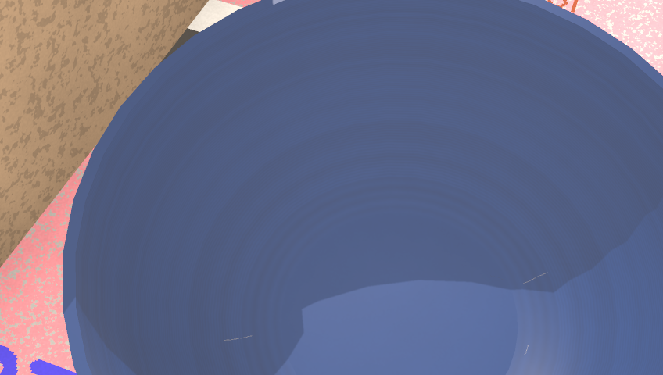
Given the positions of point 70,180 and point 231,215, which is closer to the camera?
point 231,215

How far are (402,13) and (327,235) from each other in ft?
0.22

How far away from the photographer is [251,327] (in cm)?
27.4

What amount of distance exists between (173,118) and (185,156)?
0.01 meters

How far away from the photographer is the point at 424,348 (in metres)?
0.27

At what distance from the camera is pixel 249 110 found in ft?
0.92

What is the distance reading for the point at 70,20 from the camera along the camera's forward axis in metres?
0.27

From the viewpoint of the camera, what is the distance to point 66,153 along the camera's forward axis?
29.6 centimetres

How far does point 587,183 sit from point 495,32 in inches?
1.96

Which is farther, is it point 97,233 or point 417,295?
point 417,295

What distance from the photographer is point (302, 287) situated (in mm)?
282

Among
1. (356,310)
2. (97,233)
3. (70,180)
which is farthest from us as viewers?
(70,180)

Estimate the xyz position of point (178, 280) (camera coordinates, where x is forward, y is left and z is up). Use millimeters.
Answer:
(266, 41, -25)

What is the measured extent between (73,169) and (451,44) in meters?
0.12

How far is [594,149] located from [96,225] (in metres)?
0.14

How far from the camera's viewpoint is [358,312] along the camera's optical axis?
27.8 cm

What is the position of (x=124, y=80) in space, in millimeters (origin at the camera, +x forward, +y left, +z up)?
(309, 65, 34)

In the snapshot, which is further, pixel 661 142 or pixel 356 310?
pixel 356 310

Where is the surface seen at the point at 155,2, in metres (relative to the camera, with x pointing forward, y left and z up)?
(0.306, 0.055, 0.057)

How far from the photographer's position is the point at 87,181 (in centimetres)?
24.1

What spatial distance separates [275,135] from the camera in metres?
0.29

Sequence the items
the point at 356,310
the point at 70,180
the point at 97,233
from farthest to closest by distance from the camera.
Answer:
the point at 70,180 > the point at 356,310 > the point at 97,233
